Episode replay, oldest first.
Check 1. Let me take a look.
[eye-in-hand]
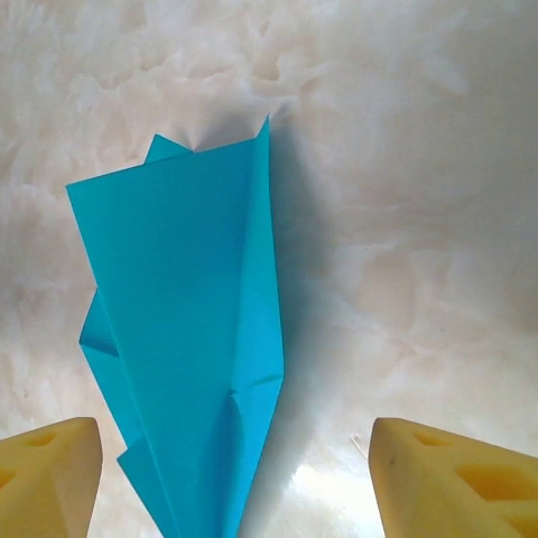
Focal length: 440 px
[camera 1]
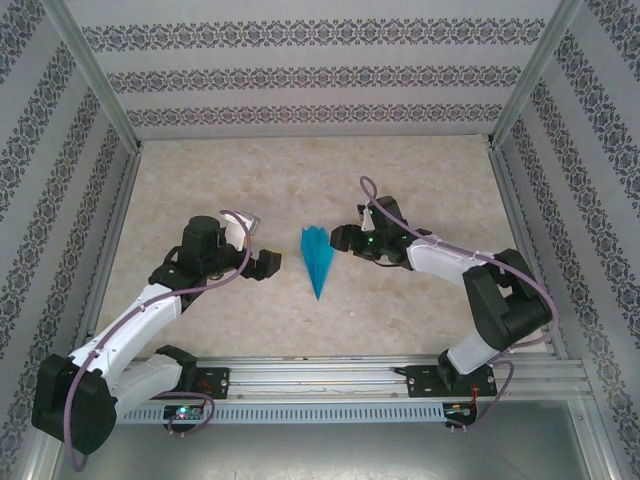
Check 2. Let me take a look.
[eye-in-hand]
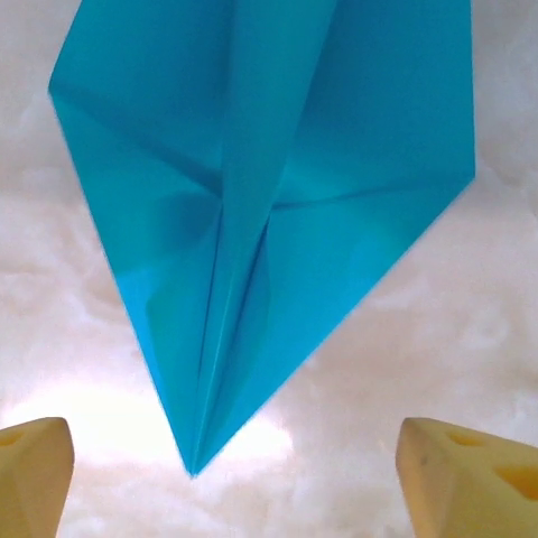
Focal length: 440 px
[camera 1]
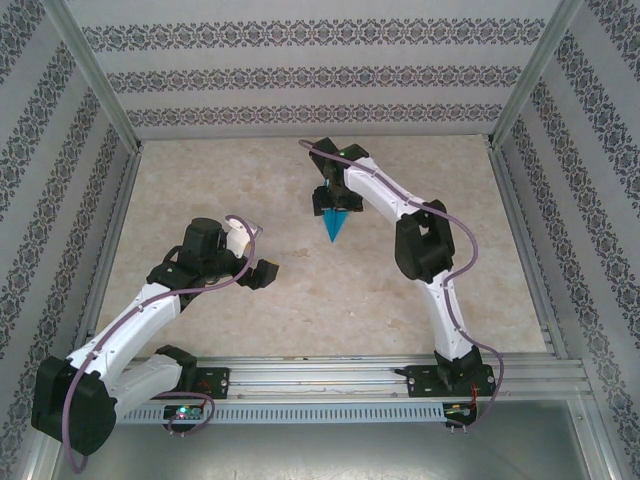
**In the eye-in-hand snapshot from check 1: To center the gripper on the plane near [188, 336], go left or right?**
left

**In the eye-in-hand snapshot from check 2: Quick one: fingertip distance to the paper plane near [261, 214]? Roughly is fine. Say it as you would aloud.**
seven centimetres

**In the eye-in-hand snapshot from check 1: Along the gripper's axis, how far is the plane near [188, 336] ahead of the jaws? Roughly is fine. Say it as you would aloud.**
seven centimetres

